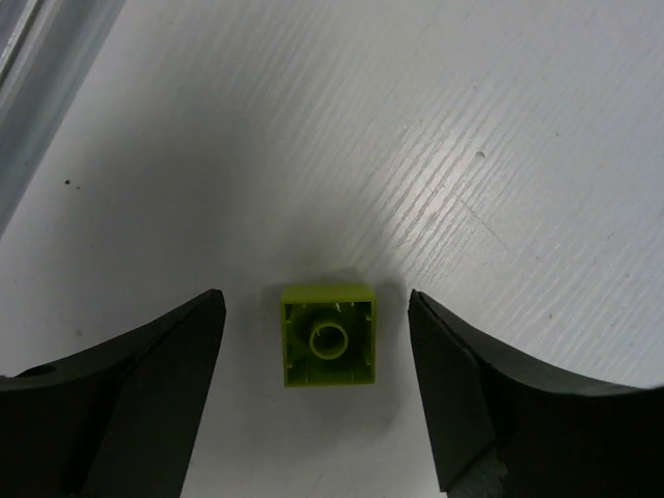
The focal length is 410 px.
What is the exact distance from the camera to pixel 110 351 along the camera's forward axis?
8.8cm

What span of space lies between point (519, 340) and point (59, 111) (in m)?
0.194

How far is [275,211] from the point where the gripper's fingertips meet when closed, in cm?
3.6

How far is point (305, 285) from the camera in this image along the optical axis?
15.6 centimetres

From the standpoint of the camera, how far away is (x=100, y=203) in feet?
0.483

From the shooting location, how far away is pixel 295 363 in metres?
0.143

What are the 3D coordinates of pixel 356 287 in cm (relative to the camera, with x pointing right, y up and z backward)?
(0.9, -1.2, -14.9)

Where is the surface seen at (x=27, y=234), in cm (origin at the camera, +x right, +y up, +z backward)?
(-11.2, 0.7, -14.8)

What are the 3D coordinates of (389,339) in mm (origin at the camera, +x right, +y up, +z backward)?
(23, -34, -162)

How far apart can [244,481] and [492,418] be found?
13.4 centimetres

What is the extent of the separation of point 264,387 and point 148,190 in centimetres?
8.8

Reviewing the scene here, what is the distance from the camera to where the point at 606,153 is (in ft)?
0.501

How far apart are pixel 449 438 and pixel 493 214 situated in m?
0.088

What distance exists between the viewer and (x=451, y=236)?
156mm

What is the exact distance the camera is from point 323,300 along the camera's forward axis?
5.31 inches

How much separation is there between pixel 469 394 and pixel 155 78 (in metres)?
0.140

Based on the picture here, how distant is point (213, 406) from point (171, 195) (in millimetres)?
85

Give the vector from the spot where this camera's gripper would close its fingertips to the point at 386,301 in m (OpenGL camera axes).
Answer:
(0.027, -0.001, -0.010)

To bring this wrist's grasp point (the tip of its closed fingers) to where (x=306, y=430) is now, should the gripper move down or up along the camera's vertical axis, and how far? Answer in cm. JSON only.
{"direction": "down", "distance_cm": 5.6}

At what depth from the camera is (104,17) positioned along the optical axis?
137mm

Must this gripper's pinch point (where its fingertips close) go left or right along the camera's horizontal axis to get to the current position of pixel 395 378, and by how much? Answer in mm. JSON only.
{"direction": "right", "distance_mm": 32}

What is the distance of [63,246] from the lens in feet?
0.490
